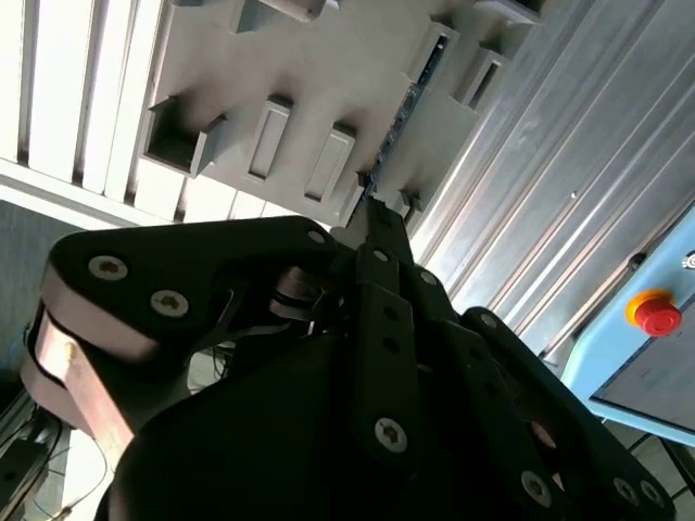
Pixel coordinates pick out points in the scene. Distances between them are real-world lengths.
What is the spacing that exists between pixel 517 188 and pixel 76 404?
0.317 m

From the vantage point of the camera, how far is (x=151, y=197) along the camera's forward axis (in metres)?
0.336

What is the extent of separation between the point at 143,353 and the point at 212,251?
0.029 meters

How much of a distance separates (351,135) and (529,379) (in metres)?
0.223

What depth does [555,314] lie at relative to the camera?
391 millimetres

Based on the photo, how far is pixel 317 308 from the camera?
112 mm

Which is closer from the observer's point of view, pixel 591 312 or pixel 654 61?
pixel 654 61

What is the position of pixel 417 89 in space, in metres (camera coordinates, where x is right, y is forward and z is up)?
(0.044, 0.267, 0.104)

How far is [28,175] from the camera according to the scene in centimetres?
32.7

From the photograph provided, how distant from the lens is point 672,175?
32.2 centimetres

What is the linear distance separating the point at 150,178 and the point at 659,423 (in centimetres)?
51.1

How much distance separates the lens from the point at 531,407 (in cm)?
10.2

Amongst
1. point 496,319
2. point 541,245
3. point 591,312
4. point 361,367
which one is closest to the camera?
point 361,367

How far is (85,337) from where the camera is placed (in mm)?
74

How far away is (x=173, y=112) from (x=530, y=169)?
26.0cm

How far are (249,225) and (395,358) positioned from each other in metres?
0.051

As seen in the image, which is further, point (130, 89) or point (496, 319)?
point (130, 89)

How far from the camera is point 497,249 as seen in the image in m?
0.356

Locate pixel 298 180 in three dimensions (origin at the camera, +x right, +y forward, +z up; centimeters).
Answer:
(-3.6, 32.0, 5.7)

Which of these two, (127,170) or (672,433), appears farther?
(672,433)

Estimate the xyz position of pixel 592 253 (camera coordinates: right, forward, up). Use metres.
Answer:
(0.206, 0.357, 0.003)

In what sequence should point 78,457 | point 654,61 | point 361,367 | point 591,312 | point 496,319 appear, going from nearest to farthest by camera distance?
point 361,367 < point 496,319 < point 654,61 < point 591,312 < point 78,457

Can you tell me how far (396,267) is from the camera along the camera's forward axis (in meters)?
0.127
